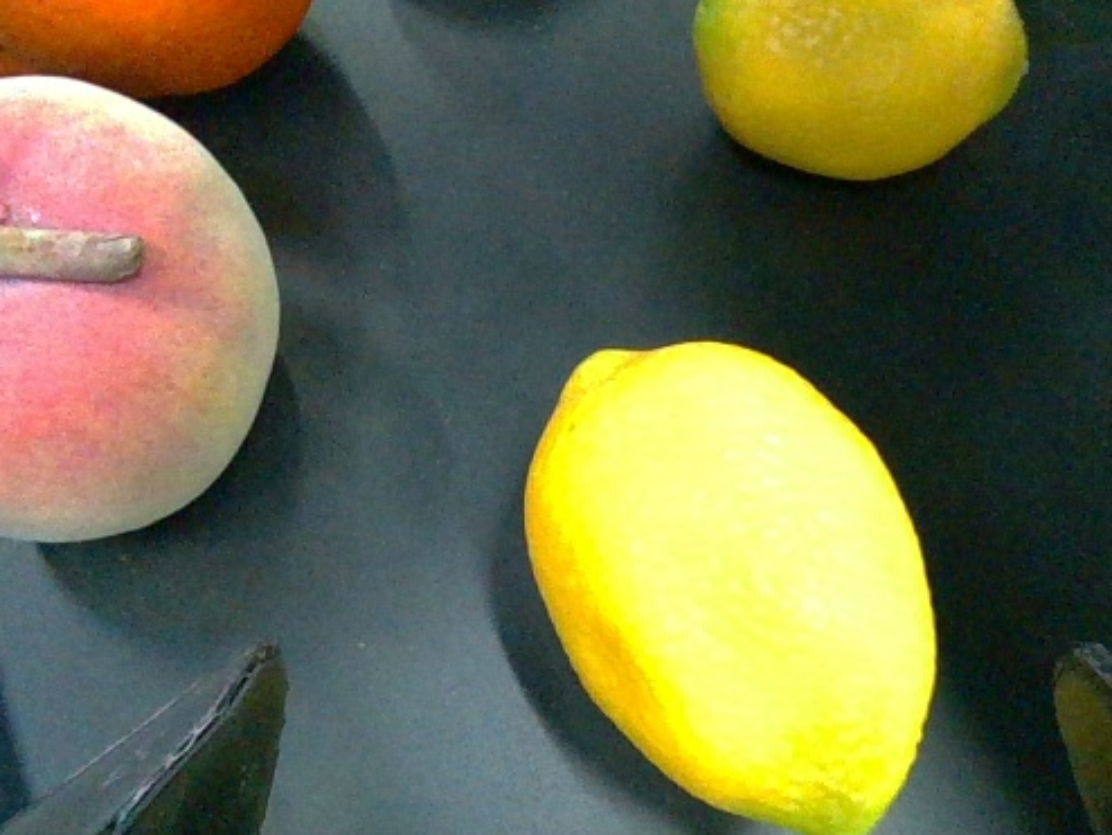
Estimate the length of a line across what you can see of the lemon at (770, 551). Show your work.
Physical size ≈ 6.5 cm
Endpoints: (607, 715), (875, 448)
Size in pixels = sqrt((875 - 607)^2 + (715 - 448)^2) = 378 px
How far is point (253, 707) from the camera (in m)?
0.091
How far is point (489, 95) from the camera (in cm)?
23.3
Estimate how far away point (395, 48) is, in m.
0.235
